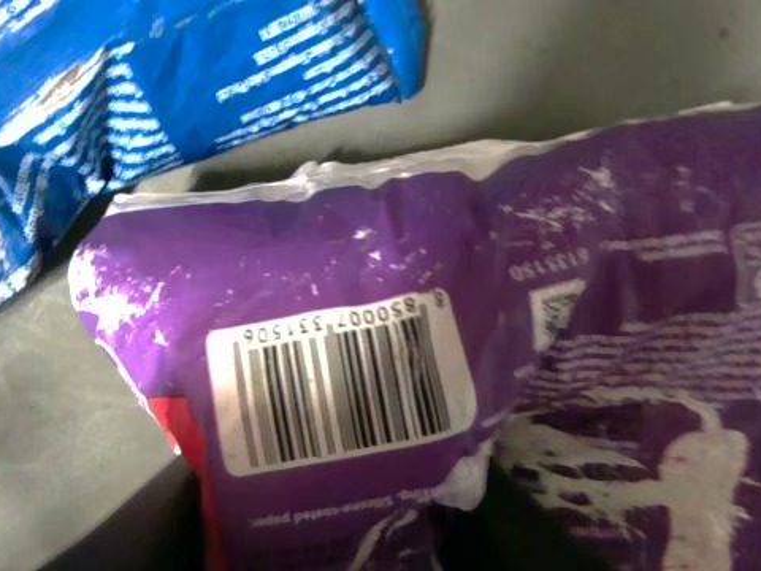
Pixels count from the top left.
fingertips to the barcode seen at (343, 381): 1.5 inches.
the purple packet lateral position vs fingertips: Right by 1.1 inches.
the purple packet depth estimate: 2.7 inches.
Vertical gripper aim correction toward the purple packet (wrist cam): Up.
